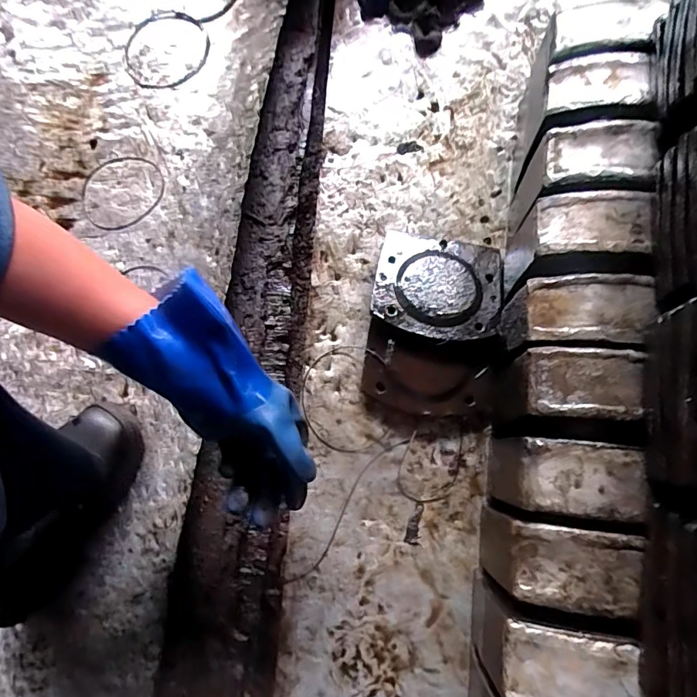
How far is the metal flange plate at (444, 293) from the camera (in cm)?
59.6
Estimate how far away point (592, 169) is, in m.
0.497
